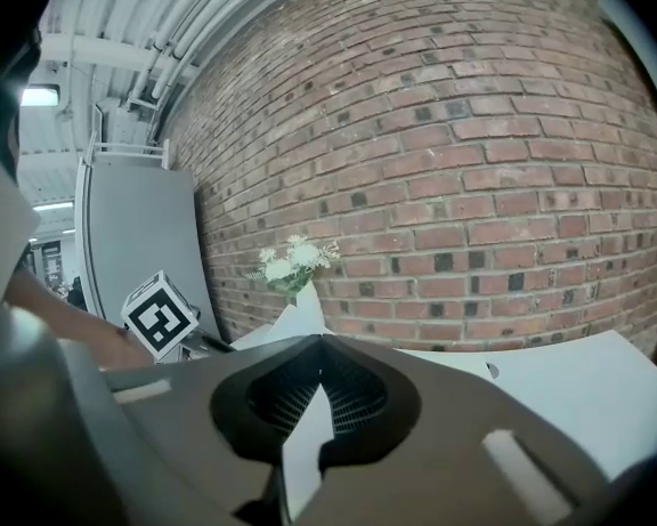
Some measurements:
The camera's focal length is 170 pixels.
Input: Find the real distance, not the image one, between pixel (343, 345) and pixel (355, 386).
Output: 2.5 centimetres
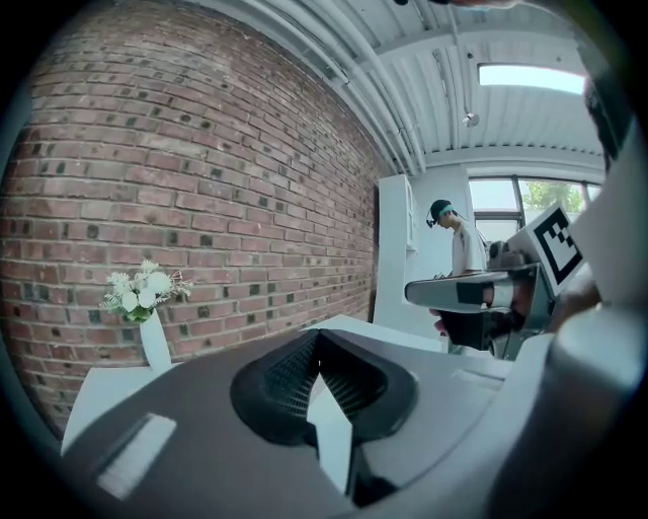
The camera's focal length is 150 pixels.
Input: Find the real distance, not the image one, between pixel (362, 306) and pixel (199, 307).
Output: 120.9 centimetres
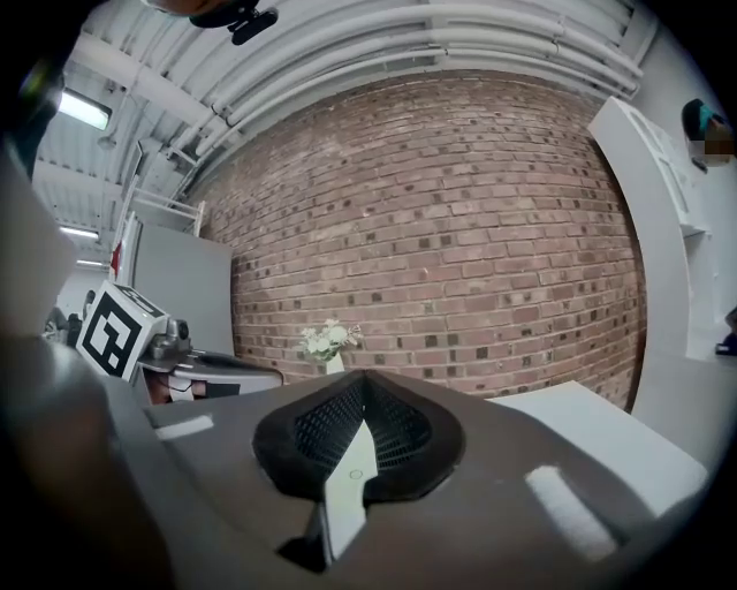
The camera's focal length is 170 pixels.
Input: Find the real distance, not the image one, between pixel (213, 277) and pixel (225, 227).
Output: 49.2 centimetres
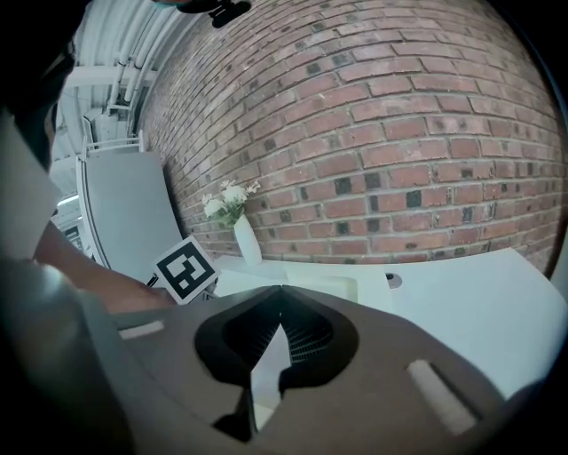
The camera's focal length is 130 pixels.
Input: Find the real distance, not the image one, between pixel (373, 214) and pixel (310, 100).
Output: 34.8 centimetres
